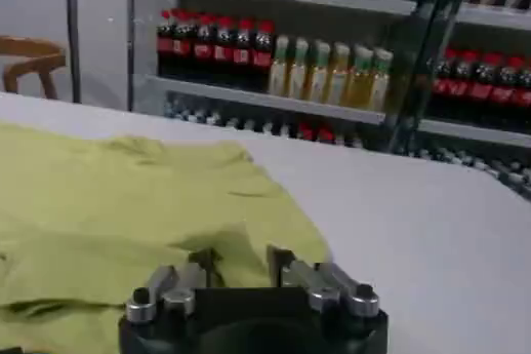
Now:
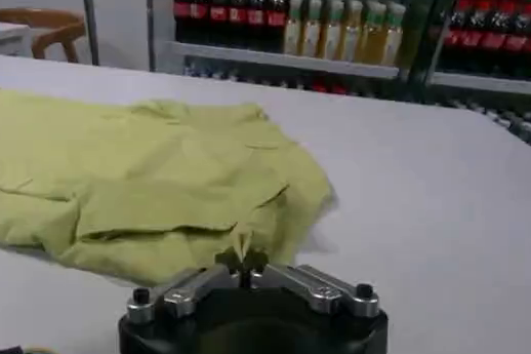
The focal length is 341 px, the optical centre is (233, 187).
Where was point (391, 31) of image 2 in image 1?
[377, 77]
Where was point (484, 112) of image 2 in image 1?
[473, 162]
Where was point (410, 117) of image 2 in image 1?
[407, 174]
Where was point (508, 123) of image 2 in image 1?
[497, 174]
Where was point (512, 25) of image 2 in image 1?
[496, 77]
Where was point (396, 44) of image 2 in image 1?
[383, 90]
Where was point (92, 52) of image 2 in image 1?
[74, 83]
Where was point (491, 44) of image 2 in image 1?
[478, 94]
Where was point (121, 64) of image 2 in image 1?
[103, 96]
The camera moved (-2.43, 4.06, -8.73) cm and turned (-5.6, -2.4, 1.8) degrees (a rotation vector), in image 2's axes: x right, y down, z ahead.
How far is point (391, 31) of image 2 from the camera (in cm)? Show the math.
In image 1: (377, 77)
Lens distortion: small
Without the rotation = (377, 77) rotated by (5.6, 2.4, -1.8) degrees = (396, 31)
Disparity in x = 396 − 391 = 5 px, too small to triangulate
Depth by eye ≈ 120.2 cm
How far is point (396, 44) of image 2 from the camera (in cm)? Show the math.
In image 1: (383, 90)
Lens distortion: small
Without the rotation = (383, 90) rotated by (5.6, 2.4, -1.8) degrees = (402, 45)
Disparity in x = 402 − 396 = 6 px, too small to triangulate
Depth by eye ≈ 122.0 cm
